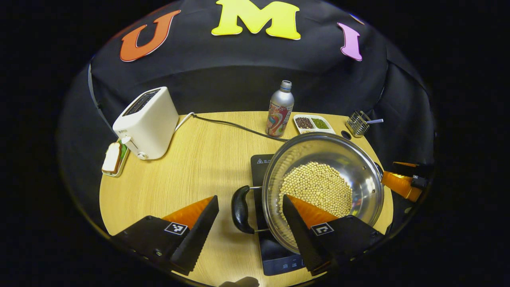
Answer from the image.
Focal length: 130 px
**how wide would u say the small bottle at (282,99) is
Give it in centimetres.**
roughly 5.8 centimetres

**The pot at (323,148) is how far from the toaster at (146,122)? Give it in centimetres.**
roughly 41.3 centimetres

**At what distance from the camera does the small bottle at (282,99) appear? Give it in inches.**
roughly 11.5 inches

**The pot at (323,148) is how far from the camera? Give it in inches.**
roughly 9.6 inches

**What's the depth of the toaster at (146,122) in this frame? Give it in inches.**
roughly 8.6 inches

